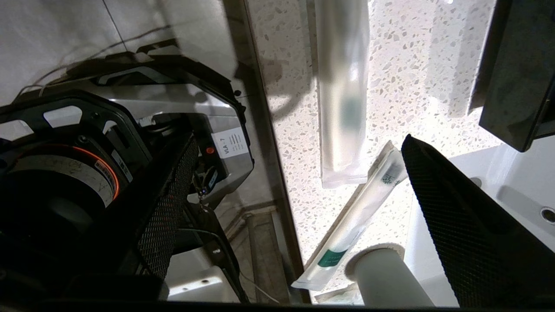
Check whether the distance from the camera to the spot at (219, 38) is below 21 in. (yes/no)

no

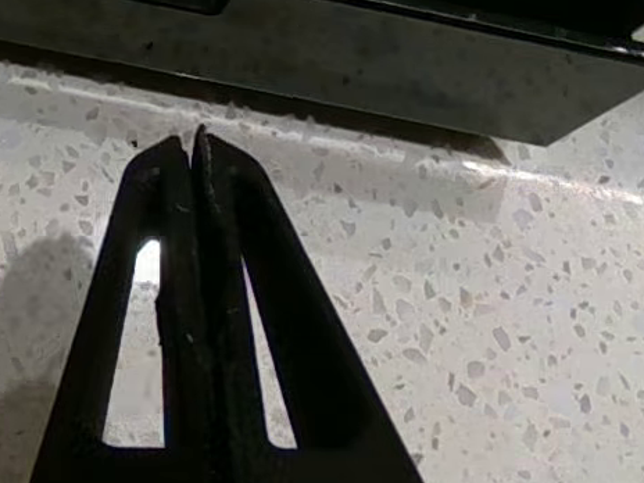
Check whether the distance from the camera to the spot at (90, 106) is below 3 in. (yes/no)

no

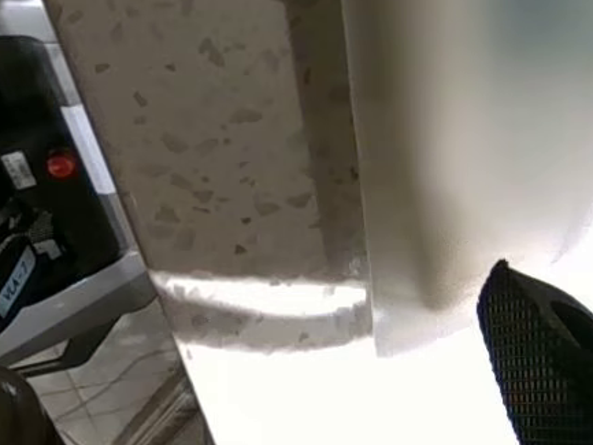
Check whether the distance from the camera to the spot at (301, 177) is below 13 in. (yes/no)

yes

